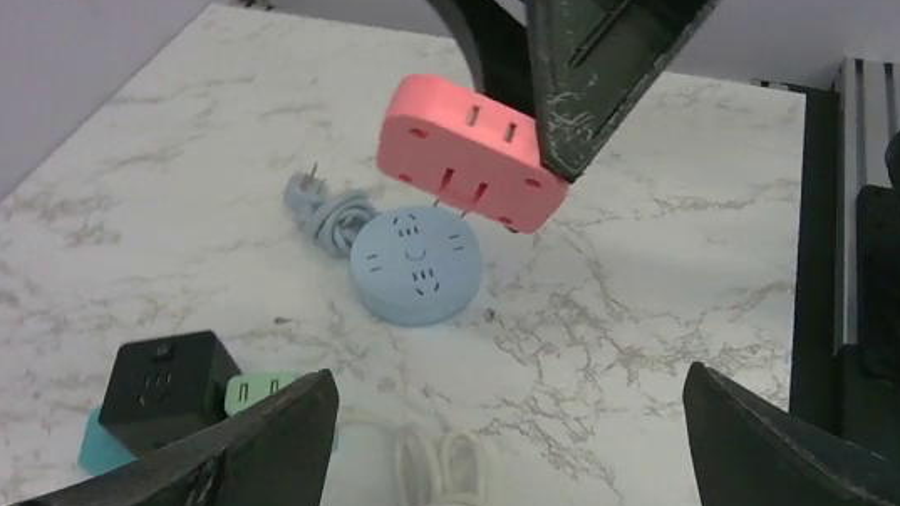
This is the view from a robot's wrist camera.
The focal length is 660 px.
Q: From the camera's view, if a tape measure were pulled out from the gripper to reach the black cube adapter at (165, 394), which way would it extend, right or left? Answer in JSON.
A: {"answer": "left"}
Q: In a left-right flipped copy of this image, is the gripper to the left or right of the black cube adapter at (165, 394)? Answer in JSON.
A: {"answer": "left"}
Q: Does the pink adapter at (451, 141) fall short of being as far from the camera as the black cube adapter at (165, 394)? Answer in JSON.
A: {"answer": "yes"}
